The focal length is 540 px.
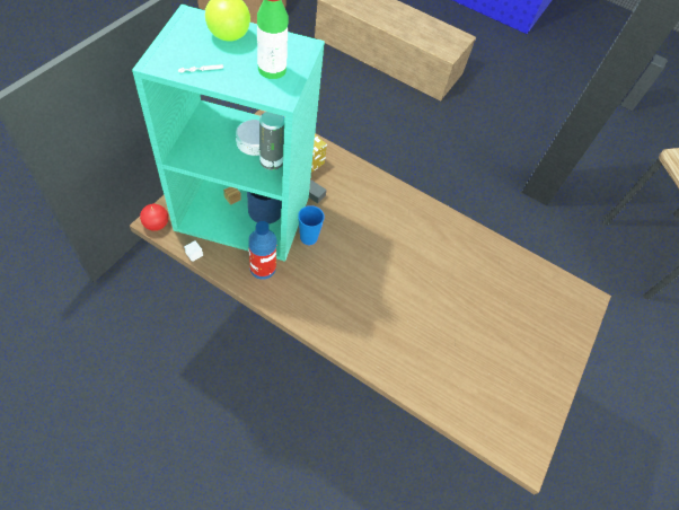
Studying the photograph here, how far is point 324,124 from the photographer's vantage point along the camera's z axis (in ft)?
8.423

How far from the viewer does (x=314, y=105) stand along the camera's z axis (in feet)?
3.780

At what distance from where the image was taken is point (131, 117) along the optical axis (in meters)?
1.701

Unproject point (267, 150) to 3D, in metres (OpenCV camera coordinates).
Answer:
(-0.152, -0.222, 1.133)

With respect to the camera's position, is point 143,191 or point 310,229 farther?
point 143,191

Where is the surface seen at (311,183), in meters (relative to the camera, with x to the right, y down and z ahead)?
(-0.077, -0.200, 1.487)

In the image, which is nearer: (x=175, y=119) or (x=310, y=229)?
(x=175, y=119)

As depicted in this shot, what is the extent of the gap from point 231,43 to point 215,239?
1.699 ft

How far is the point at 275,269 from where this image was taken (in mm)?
1355

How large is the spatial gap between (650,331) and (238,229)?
68.09 inches

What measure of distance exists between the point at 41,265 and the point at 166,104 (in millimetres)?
1240

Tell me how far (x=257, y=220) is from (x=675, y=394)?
5.608ft

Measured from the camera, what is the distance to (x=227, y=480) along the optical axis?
171.0cm

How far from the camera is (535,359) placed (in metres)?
1.309

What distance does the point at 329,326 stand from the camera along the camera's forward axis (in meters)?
1.296

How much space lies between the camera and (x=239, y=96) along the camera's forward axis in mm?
951

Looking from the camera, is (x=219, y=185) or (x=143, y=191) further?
(x=143, y=191)

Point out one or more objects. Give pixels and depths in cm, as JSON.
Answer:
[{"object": "can", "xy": [271, 140], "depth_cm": 110.6}, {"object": "cup", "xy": [310, 219], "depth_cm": 139.4}, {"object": "bottle", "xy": [262, 252], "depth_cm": 123.5}]
